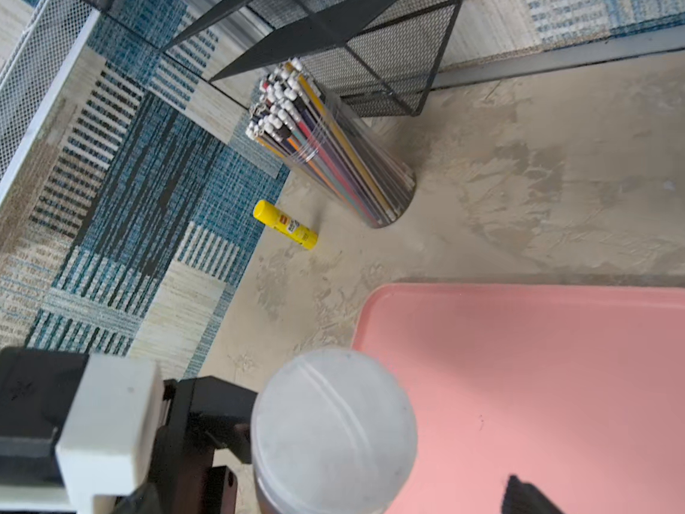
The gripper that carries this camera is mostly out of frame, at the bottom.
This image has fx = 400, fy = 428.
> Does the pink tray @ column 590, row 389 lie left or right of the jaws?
Right
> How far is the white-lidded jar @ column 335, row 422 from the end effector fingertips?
About 34 millimetres
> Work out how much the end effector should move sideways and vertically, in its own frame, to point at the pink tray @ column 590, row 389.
175 millimetres right, then 98 millimetres down
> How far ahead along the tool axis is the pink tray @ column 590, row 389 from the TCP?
About 158 millimetres
